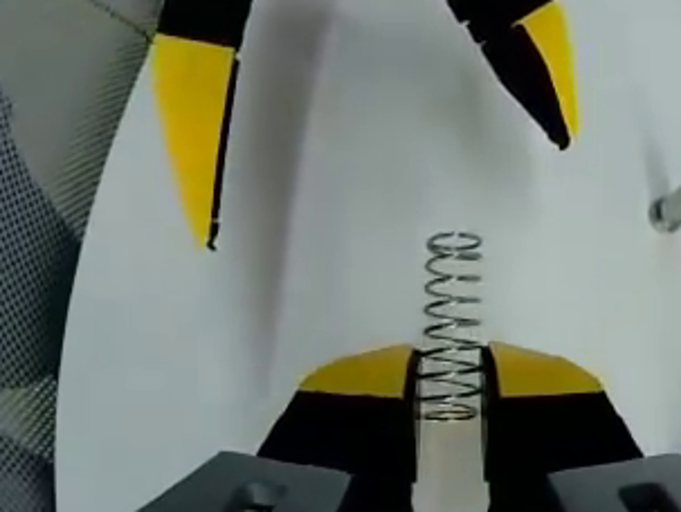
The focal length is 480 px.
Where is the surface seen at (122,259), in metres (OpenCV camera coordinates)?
(-0.098, 0.006, 0.200)

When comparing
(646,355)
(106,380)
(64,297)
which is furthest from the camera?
(64,297)

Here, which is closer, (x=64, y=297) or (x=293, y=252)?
(x=293, y=252)

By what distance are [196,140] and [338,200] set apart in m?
0.10

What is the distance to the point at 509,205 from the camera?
0.19 metres

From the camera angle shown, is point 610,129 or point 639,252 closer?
point 639,252

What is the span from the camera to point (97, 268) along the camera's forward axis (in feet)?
0.66

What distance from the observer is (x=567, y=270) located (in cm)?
17.5

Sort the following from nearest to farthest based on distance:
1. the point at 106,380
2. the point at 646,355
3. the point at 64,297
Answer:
the point at 646,355 → the point at 106,380 → the point at 64,297

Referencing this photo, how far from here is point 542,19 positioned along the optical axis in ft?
0.42

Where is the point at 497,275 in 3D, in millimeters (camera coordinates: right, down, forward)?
(60, 9, 179)

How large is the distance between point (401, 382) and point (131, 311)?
136mm

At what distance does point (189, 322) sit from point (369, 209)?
0.288ft

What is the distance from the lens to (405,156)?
200 mm

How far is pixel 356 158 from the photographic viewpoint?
0.20m

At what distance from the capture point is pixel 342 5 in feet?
0.77

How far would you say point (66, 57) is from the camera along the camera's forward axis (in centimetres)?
24.0

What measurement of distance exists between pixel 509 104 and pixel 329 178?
0.09 m

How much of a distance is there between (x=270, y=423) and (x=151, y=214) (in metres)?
0.10

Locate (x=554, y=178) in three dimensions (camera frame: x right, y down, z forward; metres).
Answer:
(0.091, -0.031, 0.188)

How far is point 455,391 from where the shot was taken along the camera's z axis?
121 millimetres

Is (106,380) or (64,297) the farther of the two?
(64,297)

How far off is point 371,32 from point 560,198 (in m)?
0.13
